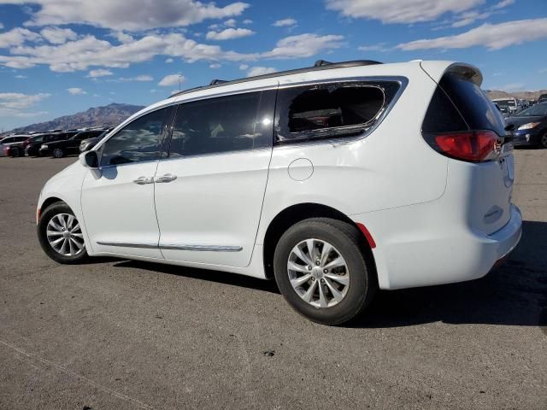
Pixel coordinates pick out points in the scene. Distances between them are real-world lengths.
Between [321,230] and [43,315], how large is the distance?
2488 millimetres

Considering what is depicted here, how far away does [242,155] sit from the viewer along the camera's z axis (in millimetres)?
3811

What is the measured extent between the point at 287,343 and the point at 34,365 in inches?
66.8

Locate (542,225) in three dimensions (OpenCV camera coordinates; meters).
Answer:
(3.44, 0.26, 6.04)

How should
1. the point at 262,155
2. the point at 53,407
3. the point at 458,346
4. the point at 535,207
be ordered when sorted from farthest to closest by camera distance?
the point at 535,207 > the point at 262,155 > the point at 458,346 > the point at 53,407

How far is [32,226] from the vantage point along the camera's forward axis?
7785mm

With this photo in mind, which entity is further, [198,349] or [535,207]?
[535,207]

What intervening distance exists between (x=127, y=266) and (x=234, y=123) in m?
2.31

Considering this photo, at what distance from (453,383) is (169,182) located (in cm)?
274

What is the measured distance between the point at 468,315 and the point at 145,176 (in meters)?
3.00

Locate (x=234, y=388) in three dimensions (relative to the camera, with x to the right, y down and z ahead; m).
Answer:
(-0.23, 1.08, 2.77)

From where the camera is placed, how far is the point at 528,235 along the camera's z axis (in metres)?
5.59

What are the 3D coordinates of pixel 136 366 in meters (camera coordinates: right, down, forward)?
(-0.89, 1.05, 3.07)

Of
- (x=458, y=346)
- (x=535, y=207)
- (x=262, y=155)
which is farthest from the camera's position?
(x=535, y=207)

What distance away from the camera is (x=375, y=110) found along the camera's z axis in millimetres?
3314

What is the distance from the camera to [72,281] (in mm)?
4844

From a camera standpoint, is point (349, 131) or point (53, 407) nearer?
point (53, 407)

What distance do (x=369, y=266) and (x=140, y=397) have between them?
1.69 m

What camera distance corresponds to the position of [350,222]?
3412 millimetres

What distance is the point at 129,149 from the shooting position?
15.4 feet

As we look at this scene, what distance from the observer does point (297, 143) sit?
3553 millimetres

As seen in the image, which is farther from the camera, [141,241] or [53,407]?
[141,241]

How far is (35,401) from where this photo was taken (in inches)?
107
